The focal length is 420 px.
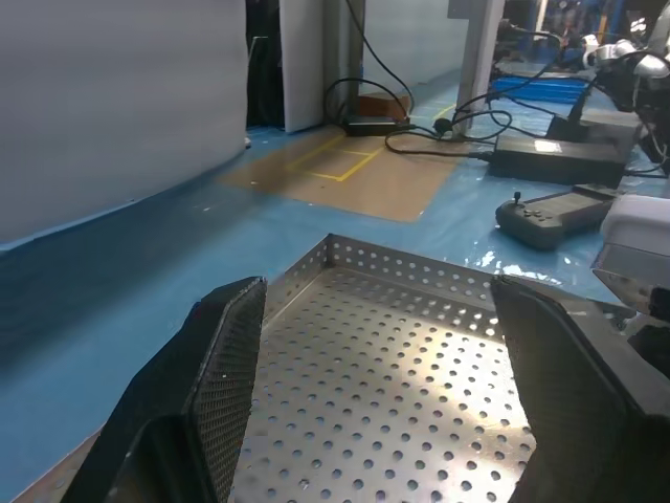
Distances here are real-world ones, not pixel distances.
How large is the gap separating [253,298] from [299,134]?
87.7 centimetres

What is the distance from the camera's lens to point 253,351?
0.307 feet

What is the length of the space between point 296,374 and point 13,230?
1.439 ft

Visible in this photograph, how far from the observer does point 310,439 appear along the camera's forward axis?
0.26m

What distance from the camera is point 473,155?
74.9cm

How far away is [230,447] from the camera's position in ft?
0.25

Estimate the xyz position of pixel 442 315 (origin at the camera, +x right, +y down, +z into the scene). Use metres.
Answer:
(0.092, 0.058, 0.372)

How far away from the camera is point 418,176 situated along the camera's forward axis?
2.222 ft

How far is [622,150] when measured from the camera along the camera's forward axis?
720 millimetres

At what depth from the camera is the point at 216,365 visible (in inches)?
2.77

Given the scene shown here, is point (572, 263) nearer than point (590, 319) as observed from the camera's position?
No

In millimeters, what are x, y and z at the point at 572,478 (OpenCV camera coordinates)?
(40, 39, 70)

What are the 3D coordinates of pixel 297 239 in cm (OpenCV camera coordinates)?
(-5.0, -1.5, 50.0)

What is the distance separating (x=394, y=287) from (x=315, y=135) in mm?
599

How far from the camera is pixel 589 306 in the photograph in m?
0.08

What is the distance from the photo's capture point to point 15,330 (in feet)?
1.19

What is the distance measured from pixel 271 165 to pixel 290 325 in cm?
44.2

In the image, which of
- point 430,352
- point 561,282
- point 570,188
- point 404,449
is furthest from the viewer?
point 570,188

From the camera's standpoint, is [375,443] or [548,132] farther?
[548,132]

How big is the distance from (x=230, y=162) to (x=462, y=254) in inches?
18.76

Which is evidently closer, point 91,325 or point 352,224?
point 91,325

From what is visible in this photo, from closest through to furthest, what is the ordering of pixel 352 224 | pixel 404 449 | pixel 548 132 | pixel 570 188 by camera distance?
pixel 404 449 < pixel 352 224 < pixel 570 188 < pixel 548 132
